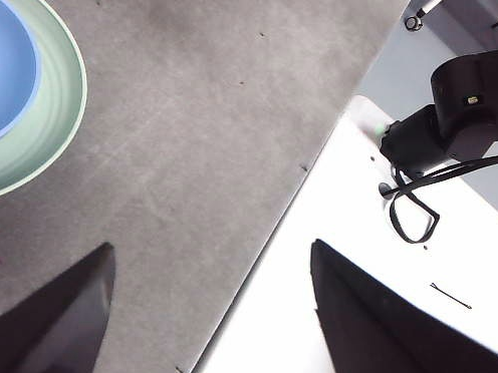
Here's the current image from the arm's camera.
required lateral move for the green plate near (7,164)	left
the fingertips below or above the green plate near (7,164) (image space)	below
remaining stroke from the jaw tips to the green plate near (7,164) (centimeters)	15.7
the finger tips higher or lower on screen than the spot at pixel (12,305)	higher
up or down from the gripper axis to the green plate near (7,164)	down
